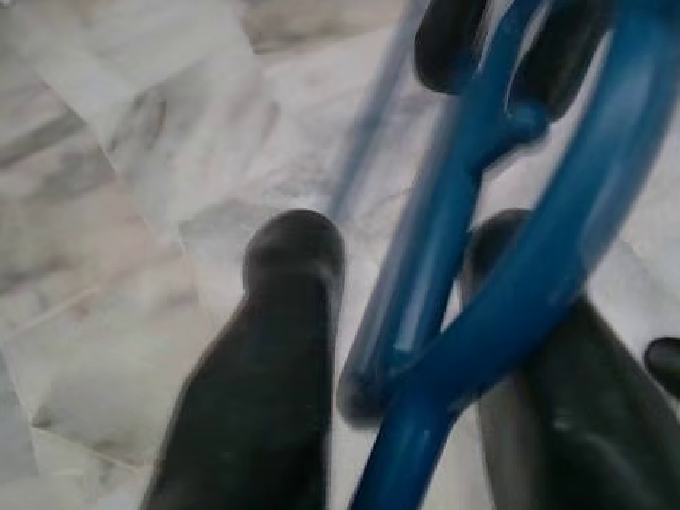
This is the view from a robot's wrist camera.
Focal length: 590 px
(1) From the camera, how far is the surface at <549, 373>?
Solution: about 6.2 centimeters
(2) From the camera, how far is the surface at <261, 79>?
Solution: about 101.2 centimeters
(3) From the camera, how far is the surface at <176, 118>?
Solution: about 102.6 centimeters
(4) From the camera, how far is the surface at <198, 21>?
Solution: about 109.8 centimeters
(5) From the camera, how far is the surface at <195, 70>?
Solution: about 105.6 centimeters
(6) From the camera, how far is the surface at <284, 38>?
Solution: about 103.3 centimeters
